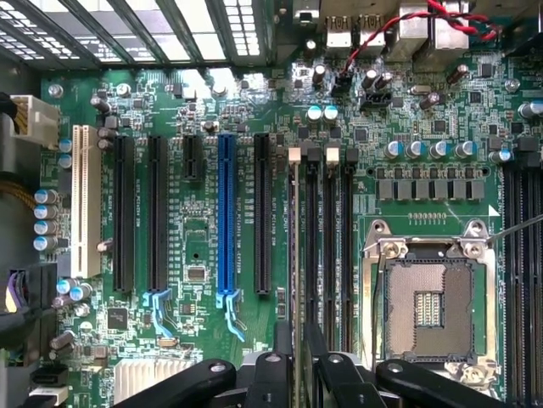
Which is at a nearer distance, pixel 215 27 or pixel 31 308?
pixel 215 27

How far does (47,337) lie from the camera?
7.53 inches

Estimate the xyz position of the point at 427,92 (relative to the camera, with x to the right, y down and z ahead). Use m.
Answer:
(0.091, -0.067, 0.193)

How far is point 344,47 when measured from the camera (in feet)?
0.60

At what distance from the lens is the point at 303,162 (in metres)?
0.19

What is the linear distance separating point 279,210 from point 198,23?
4.12 inches

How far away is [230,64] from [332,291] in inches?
5.75

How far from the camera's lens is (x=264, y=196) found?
0.635 ft

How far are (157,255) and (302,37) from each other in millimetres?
151

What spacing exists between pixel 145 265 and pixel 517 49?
0.25m

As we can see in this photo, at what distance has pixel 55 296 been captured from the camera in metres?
0.20

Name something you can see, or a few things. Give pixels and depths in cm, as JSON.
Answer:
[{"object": "open processor socket", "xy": [427, 308], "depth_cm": 19.1}]

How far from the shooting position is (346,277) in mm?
193

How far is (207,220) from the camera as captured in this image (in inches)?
7.79

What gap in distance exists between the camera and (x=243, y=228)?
0.20 m

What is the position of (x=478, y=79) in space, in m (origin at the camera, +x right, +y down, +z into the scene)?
(0.122, -0.075, 0.194)

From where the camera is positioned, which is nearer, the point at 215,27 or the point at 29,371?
the point at 215,27

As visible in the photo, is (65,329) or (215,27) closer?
(215,27)
